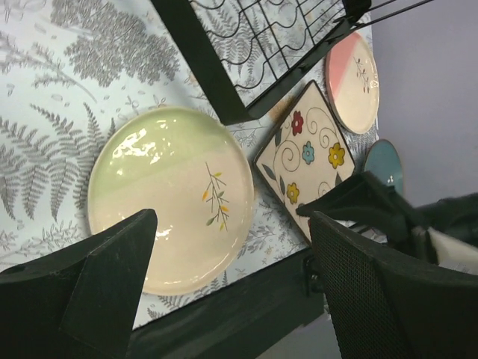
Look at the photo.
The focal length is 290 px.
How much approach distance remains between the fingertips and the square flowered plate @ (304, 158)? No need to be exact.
About 26 centimeters.
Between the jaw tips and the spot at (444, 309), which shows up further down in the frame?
The spot at (444, 309).
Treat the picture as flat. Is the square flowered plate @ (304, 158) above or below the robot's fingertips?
Above.
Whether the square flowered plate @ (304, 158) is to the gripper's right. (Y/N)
Y.
